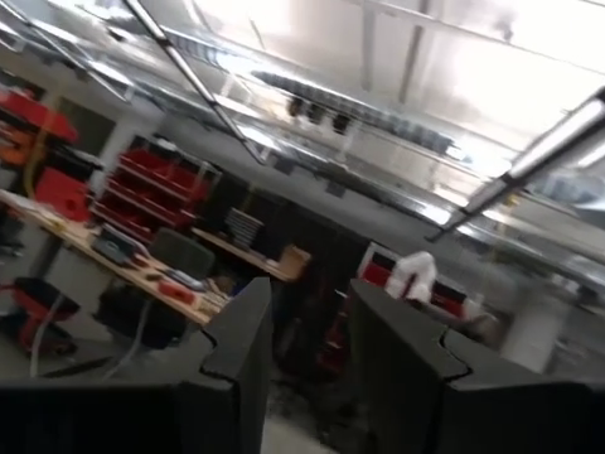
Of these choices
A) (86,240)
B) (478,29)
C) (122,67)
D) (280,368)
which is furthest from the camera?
(122,67)

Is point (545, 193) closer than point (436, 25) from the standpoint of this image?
No

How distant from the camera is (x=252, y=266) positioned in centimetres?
503.1

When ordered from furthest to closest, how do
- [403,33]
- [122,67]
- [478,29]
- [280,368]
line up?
[122,67], [280,368], [403,33], [478,29]

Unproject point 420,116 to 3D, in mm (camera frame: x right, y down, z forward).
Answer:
(1086, -1025, 3880)

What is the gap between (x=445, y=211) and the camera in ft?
16.332

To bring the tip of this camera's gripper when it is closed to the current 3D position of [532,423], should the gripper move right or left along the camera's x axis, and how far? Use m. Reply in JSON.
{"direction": "right", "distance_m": 0.021}

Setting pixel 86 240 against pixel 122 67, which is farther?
pixel 122 67

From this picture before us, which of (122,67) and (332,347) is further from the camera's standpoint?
(122,67)

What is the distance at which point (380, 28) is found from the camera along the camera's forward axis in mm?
3092

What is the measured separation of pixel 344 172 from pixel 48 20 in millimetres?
3972

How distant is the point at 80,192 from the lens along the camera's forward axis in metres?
2.758

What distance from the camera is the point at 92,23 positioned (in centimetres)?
475.8

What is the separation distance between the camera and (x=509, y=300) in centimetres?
502.7

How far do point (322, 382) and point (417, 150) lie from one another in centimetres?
268.5

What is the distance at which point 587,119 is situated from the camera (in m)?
1.948

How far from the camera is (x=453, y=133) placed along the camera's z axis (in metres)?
3.803

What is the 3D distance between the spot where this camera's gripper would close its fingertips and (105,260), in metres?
2.325

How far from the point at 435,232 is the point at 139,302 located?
3.831m

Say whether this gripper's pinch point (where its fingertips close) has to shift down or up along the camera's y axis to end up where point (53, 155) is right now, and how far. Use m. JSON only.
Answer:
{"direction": "up", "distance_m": 0.529}

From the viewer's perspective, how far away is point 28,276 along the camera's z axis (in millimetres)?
2663

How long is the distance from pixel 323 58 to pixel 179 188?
96.67 inches

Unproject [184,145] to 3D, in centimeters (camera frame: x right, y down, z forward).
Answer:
(-158.4, -108.8, 536.3)

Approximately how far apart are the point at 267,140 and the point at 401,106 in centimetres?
195.4

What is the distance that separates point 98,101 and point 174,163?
1.335 metres

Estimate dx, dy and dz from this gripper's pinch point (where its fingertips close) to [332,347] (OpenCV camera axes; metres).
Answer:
(0.317, 1.313, 4.428)

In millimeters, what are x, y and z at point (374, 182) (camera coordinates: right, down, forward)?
(868, -543, 5045)
